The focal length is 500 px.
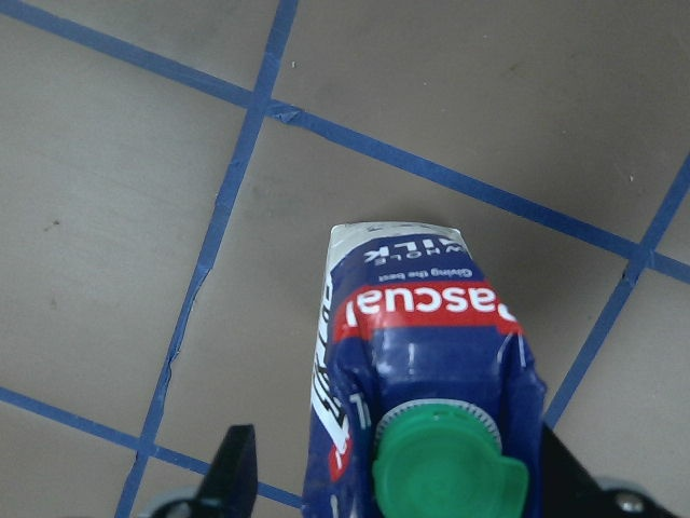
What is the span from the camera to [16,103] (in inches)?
11.22

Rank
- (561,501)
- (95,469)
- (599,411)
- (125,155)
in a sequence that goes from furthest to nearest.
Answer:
(95,469)
(599,411)
(125,155)
(561,501)

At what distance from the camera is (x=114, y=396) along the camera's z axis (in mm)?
329

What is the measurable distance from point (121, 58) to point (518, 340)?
0.859ft

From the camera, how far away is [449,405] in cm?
12.1

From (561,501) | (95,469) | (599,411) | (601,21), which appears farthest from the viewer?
(95,469)

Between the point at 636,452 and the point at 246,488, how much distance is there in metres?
0.29

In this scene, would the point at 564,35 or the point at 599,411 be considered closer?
the point at 564,35

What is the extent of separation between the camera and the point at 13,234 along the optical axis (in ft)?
1.00

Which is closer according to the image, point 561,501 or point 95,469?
point 561,501

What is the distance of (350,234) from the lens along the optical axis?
0.24 m

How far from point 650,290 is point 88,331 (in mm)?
347

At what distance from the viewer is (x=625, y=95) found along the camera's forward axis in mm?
269

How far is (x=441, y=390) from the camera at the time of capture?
12.2 cm

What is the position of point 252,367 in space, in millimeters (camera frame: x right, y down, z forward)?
(-63, 72, 319)

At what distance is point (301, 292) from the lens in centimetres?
30.5

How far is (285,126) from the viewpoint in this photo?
0.28 metres

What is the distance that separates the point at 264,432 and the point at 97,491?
0.13 m

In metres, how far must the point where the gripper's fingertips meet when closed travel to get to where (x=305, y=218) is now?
0.16

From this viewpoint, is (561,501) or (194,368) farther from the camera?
(194,368)

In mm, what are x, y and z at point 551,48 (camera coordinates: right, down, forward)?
(106, -111, 265)

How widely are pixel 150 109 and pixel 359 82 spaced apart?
119 mm

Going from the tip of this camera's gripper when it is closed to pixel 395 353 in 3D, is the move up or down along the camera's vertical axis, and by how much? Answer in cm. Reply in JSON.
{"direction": "up", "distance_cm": 3.5}

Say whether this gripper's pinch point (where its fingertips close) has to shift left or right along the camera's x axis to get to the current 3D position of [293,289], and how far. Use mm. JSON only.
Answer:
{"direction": "left", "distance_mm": 46}

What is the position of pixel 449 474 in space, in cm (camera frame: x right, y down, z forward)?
(2.2, 5.0, 11.4)

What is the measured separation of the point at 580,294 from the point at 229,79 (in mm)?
238

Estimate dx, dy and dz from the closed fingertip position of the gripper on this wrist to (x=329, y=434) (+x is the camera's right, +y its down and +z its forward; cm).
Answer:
(-1.9, 0.4, 2.0)
